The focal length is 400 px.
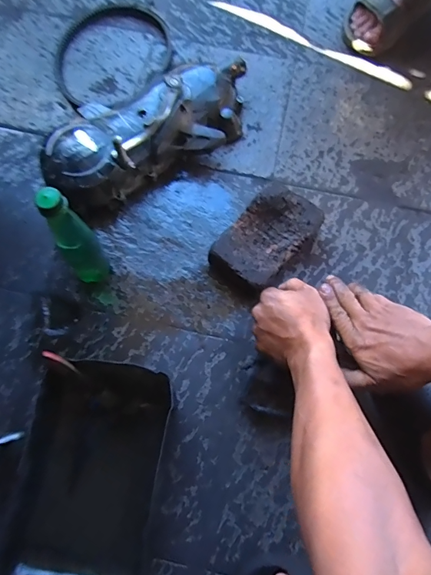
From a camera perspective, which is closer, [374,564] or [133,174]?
[374,564]

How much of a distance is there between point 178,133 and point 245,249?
9.14 inches

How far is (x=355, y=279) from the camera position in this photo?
25.59 inches

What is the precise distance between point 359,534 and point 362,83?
79.3 cm

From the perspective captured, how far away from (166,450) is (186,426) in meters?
0.04

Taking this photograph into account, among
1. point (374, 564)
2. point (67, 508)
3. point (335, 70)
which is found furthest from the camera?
point (335, 70)

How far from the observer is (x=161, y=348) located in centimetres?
60.7

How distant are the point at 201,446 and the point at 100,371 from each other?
17.6cm

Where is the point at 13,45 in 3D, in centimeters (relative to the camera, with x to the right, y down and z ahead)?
(-40.8, -49.0, 78.8)

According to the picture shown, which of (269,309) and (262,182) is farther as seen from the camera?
(262,182)

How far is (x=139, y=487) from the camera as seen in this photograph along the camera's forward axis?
593mm

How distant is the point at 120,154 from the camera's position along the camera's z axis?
59.0cm

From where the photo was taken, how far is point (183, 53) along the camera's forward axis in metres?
0.79

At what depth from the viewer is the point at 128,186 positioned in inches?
26.41

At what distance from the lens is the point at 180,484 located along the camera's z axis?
0.55 meters

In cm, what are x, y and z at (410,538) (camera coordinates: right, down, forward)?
(13.4, 17.2, 27.8)

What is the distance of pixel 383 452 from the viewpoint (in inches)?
13.30

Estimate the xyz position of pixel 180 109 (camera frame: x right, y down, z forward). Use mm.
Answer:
(-59, -300, 663)

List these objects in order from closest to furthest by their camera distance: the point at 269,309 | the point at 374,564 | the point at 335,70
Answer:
the point at 374,564
the point at 269,309
the point at 335,70

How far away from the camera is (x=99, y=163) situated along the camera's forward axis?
62.6cm

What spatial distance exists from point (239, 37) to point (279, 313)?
2.112 feet

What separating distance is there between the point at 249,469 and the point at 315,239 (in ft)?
1.23

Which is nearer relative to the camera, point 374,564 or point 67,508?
point 374,564
